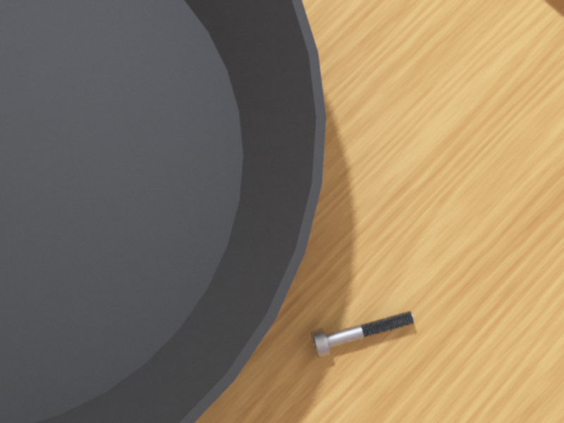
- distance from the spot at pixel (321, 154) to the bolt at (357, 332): 6.5 cm
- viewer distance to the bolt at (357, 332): 27.0 cm
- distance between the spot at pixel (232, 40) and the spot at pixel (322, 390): 12.4 cm
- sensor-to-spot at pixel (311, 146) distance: 24.4 cm
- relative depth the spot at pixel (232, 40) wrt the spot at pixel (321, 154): 4.1 cm
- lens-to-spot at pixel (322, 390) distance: 27.3 cm
